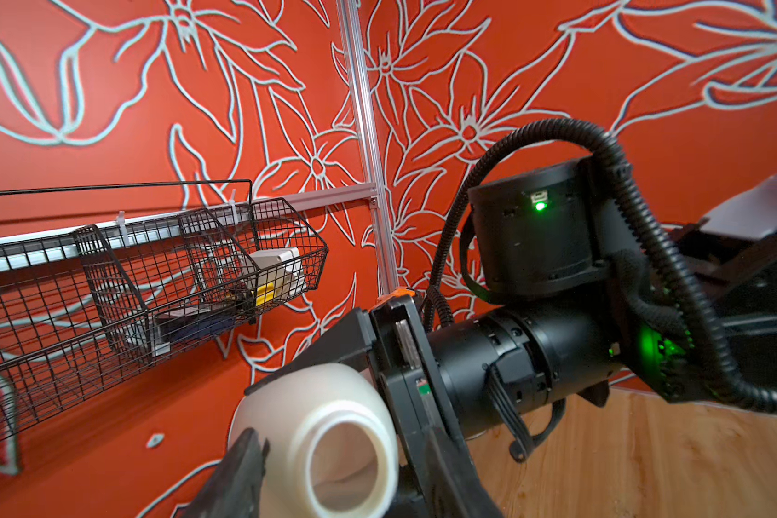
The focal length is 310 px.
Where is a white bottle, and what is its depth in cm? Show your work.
Position in the image: (320, 415)
Edge pixels: (265, 475), (395, 437)
Apparent size = √((395 − 265)² + (475 − 437)²) = 135 px
Physical size ≈ 3.8 cm
Distance from the camera = focal length × physical size / apparent size = 310 × 3.8 / 135 = 8.7 cm
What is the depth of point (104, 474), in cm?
36.4
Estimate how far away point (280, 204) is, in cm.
53.8
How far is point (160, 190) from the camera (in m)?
0.417
